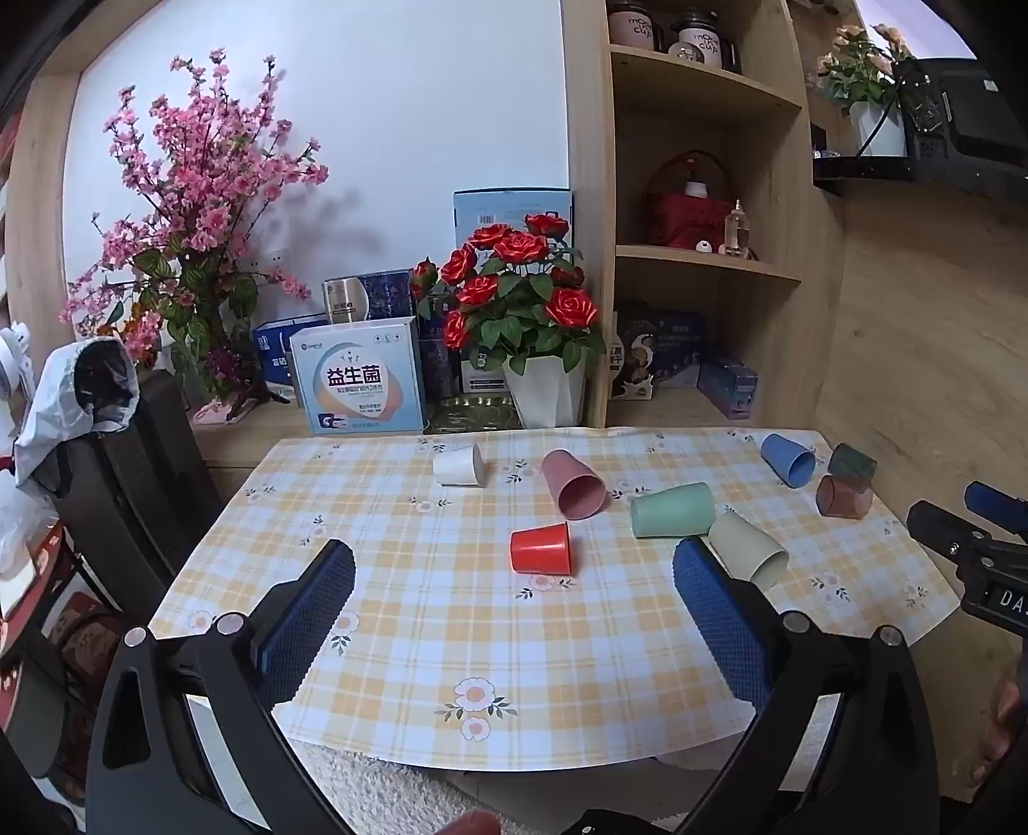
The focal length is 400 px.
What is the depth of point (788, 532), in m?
0.478
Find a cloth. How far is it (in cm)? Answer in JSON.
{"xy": [451, 659], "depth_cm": 35.3}
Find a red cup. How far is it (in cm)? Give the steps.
Location: (540, 549)
Edge pixels: (510, 553), (569, 548)
Size in the image = sqrt((569 - 510)**2 + (553 - 548)**2) = 59 px
Physical size ~ 6.8 cm
Depth = focal length * physical size / size in the image = 400 * 6.8 / 59 = 46.1 cm
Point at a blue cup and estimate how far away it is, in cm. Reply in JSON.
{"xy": [794, 462], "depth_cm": 59.8}
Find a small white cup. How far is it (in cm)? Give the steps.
Location: (458, 467)
Edge pixels: (433, 465), (483, 465)
Size in the image = 483 - 433 = 50 px
Physical size ~ 7.8 cm
Depth = focal length * physical size / size in the image = 400 * 7.8 / 50 = 62.4 cm
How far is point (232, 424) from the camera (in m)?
0.901
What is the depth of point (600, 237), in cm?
60.4
